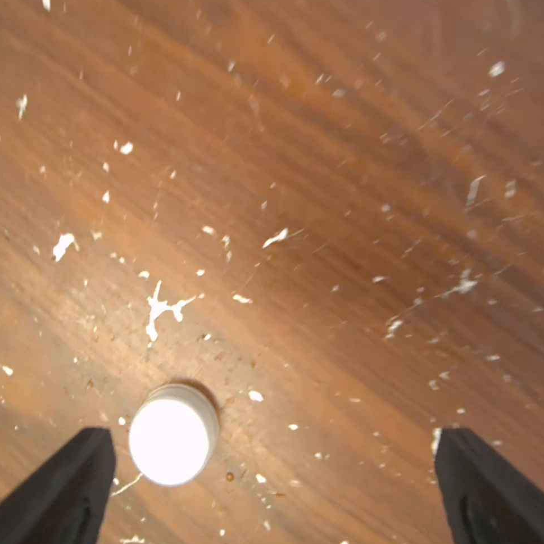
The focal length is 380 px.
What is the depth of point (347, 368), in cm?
18.0
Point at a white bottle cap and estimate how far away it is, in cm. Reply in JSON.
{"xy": [174, 424], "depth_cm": 17.5}
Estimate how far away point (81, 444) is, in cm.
8.4
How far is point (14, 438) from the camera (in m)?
0.194
